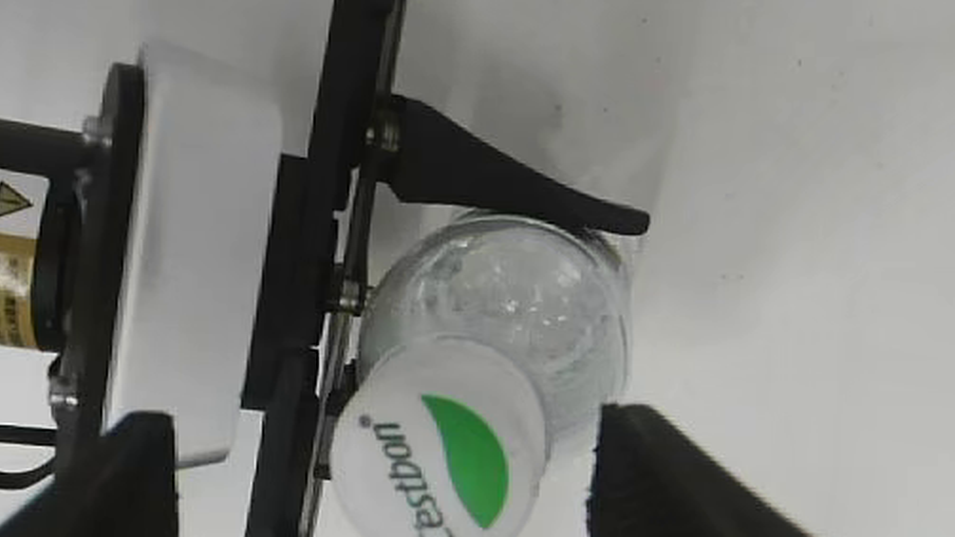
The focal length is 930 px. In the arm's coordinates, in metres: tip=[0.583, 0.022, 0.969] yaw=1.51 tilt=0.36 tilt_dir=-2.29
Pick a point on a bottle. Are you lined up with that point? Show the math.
Bottle: pixel (490, 389)
Where the gripper would land: (400, 456)
Error right in the image ≈ 0.011 m
Error up in the image ≈ 0.010 m
Image right, in the arm's axes = (cos(yaw), sin(yaw)) = (cos(1.51), sin(1.51)) = (0.061, 0.998)
Image up, in the arm's axes = (-sin(yaw), cos(yaw)) = (-0.998, 0.061)
Move = error right × image right + error up × image up = 0.011 × (0.061, 0.998) + 0.010 × (-0.998, 0.061) = (-0.009, 0.012) m
New position = tip + move = (0.583, 0.022) + (-0.009, 0.012) = (0.574, 0.034) m
Distance to move = √((-0.009)² + 0.012²) = 0.015 m
Lined up (within 0.02 m)? 0.015 < 0.02, so yes
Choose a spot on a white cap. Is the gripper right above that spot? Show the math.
White cap: pixel (439, 439)
Where the gripper would land: (400, 456)
Error right in the image ≈ 0.005 m
Error up in the image ≈ 0.003 m
Image right, in the arm's axes = (cos(yaw), sin(yaw)) = (cos(1.51), sin(1.51)) = (0.061, 0.998)
Image up, in the arm's axes = (-sin(yaw), cos(yaw)) = (-0.998, 0.061)
Move = error right × image right + error up × image up = 0.005 × (0.061, 0.998) + 0.003 × (-0.998, 0.061) = (-0.003, 0.005) m
New position = tip + move = (0.583, 0.022) + (-0.003, 0.005) = (0.580, 0.027) m
Distance to move = √((-0.003)² + 0.005²) = 0.006 m
Lined up (within 0.02 m)? 0.006 < 0.02, so yes
